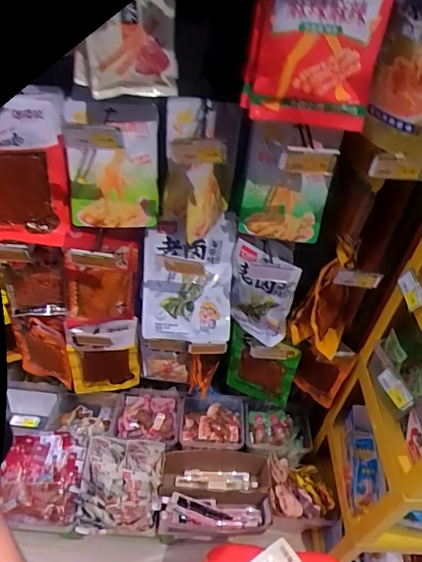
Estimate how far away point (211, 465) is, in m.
1.207
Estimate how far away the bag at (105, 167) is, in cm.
85.3
